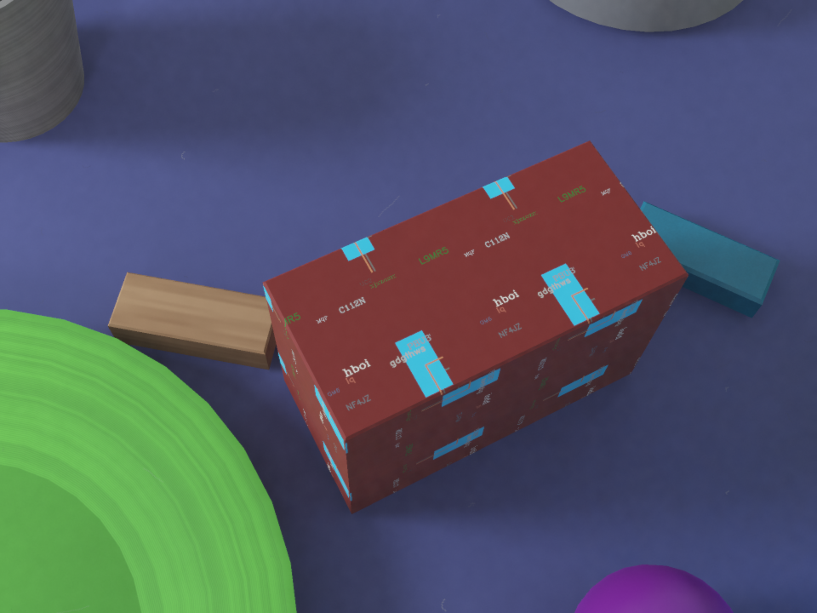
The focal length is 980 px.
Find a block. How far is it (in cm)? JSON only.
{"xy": [194, 321], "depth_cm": 37.9}
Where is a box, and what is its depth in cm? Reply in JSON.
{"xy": [470, 321], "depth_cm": 30.8}
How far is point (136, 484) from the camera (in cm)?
35.7
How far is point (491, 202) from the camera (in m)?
0.328
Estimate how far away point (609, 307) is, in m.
0.311
